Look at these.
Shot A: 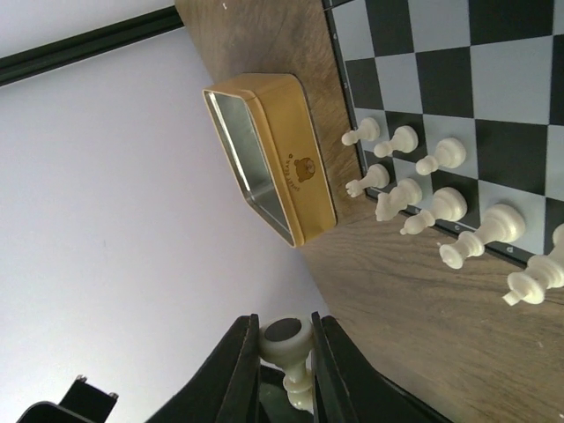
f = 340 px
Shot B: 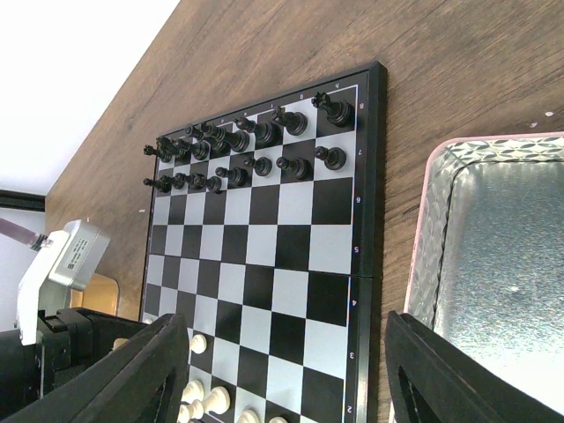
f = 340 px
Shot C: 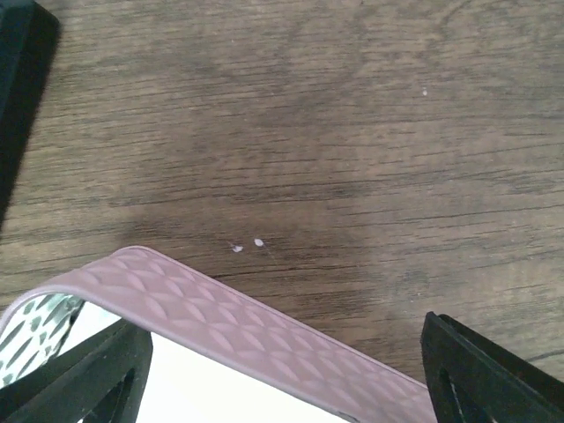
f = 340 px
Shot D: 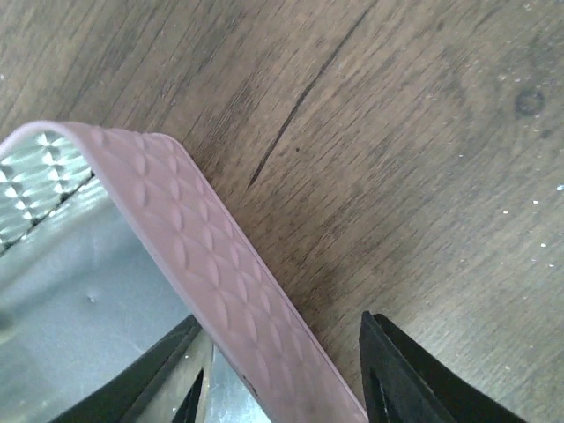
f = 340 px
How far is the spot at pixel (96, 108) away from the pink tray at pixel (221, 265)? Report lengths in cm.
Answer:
8.5 cm
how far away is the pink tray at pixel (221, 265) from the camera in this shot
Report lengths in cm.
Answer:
8.9 cm
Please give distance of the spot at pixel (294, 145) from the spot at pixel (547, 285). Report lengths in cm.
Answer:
9.1 cm
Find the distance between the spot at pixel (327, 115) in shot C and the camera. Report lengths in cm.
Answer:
12.4 cm
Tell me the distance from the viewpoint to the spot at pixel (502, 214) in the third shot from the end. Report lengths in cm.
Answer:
17.8 cm
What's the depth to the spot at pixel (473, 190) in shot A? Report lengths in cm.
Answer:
17.6 cm
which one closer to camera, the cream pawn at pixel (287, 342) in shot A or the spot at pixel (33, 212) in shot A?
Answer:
the cream pawn at pixel (287, 342) in shot A
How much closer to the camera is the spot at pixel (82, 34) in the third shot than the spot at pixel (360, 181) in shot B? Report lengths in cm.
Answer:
10.4 cm
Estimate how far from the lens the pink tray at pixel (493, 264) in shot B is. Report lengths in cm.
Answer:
17.8 cm
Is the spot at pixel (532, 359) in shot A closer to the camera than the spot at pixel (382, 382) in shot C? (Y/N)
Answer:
N
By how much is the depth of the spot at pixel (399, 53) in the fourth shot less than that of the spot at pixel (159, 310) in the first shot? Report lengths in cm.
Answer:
50.9 cm
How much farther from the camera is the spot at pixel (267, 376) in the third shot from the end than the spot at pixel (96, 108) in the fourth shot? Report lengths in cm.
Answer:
12.2 cm
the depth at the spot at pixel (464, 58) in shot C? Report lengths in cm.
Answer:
12.5 cm
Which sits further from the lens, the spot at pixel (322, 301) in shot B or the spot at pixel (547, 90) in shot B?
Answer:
the spot at pixel (322, 301) in shot B
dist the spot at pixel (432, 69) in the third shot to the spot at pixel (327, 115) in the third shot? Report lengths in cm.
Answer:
4.3 cm
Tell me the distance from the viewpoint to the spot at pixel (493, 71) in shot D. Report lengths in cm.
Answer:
10.1 cm
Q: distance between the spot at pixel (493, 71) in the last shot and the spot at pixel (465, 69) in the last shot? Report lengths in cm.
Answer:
0.8 cm
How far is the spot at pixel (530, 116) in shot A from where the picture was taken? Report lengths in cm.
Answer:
13.3 cm
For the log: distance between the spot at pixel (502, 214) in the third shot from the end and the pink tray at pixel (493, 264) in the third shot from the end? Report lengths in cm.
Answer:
2.7 cm
